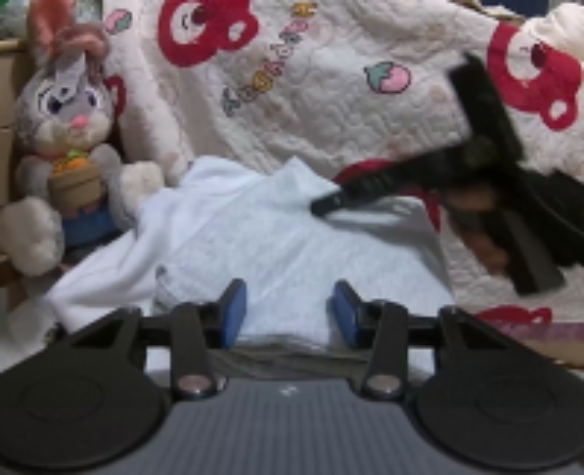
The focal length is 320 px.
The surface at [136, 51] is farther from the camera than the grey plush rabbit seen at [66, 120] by 5 inches.
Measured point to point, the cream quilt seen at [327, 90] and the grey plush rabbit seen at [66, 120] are 17 inches apart.
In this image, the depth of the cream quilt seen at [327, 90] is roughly 19 inches.
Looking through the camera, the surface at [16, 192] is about 18 inches away.
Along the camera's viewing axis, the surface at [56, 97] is 15 inches out.
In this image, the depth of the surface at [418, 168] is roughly 8 inches.
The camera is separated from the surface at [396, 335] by 3 inches.
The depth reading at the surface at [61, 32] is 14 inches.
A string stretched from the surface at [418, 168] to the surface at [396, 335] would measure 6 inches.
